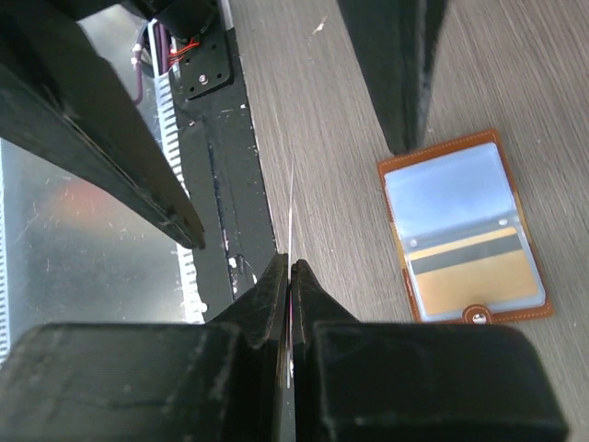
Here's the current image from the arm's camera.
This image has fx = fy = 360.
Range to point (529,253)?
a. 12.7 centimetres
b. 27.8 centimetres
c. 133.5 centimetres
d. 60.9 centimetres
b.

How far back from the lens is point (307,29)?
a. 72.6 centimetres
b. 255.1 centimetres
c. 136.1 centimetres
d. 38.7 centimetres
d.

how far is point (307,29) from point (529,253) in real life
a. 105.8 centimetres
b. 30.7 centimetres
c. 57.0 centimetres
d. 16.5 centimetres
b.

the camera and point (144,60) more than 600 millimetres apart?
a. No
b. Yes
a.

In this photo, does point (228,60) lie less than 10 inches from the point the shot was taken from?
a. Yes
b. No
b.

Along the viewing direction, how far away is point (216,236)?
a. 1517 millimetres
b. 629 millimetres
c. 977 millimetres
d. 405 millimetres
d.

